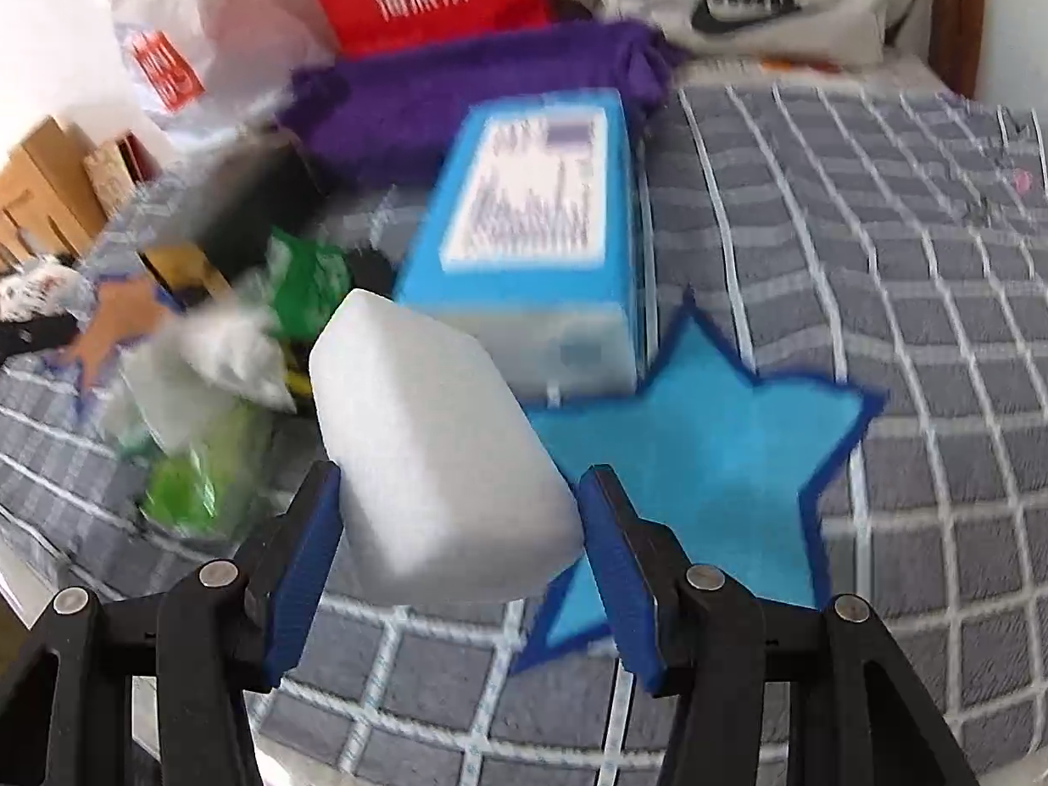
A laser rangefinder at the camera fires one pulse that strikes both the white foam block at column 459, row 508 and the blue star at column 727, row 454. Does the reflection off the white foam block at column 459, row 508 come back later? No
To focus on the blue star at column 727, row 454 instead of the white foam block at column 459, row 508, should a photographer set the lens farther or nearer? Farther
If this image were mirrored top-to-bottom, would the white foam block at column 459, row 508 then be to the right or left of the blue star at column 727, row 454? Left
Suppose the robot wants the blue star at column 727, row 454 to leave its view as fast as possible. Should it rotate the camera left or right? Left
